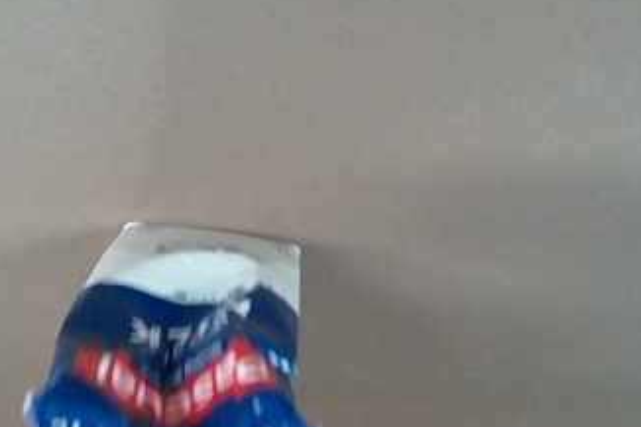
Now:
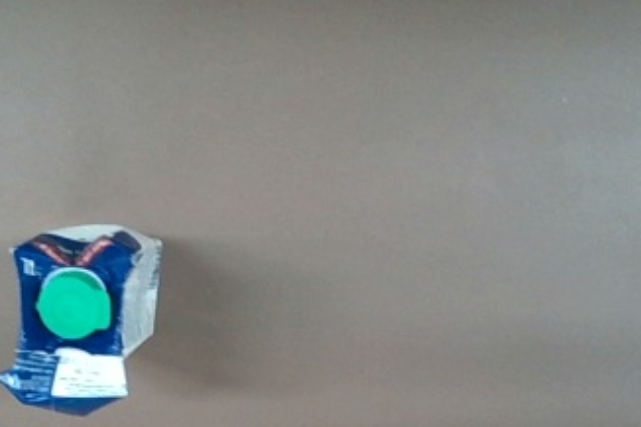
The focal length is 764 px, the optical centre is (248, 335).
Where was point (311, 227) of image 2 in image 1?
[559, 243]
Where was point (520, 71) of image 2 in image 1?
out of view
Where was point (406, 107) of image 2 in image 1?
out of view
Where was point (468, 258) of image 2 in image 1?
out of view
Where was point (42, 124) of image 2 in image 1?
[107, 39]
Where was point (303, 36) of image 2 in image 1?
out of view
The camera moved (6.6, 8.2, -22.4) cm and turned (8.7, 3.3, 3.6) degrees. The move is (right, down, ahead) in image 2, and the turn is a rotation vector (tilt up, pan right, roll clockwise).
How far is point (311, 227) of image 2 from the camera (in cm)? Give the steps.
Match in image 1: (559, 243)
Lens distortion: small
Corrected for the turn = (559, 243) rotated by (-8.7, -3.3, -3.6) degrees = (504, 343)
Parallax in x = 504 - 311 = 193 px
Pixels from centre = 504 - 248 = 256 px
Depth = (focal length × move right - pixels from centre × move ahead) / parallax = (764 × 6.6 - 256 × (-22.4)) / 193 = (5042.4 - (-5734.4)) / 193 = 10776.8 / 193 = 55.8 cm
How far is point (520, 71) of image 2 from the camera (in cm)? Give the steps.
Match in image 1: out of view, so can't triangulate
Estimated depth ≈ 54.4 cm
